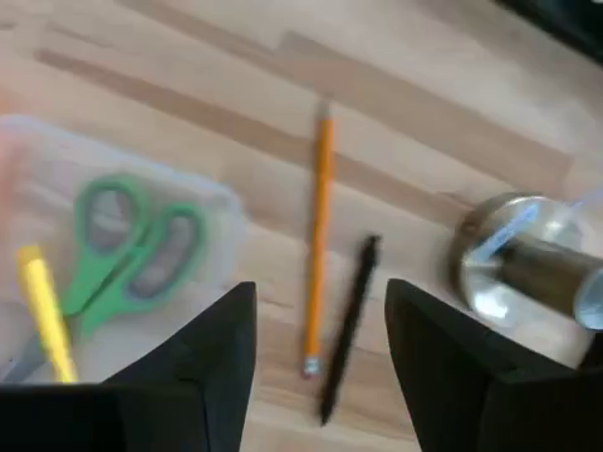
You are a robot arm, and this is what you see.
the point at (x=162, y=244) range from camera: 236 mm.
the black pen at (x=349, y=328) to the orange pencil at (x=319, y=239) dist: 69 mm.
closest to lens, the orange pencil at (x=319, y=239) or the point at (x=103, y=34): The point at (x=103, y=34).
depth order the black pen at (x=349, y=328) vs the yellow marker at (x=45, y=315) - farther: The black pen.
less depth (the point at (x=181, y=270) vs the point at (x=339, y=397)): The point at (x=181, y=270).
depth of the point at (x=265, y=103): 239 mm.
